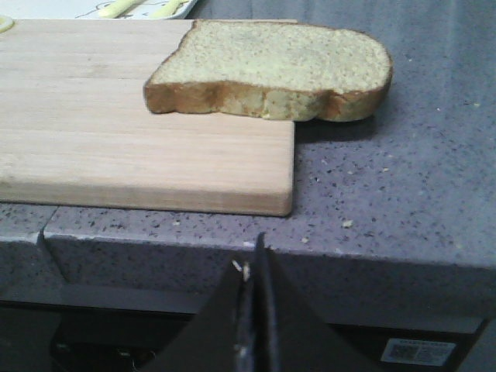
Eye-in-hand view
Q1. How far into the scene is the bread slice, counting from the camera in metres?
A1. Around 0.231 meters.

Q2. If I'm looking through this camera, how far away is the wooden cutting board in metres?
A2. About 0.219 meters from the camera.

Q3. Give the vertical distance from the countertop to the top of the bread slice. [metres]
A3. It reaches 0.034 meters.

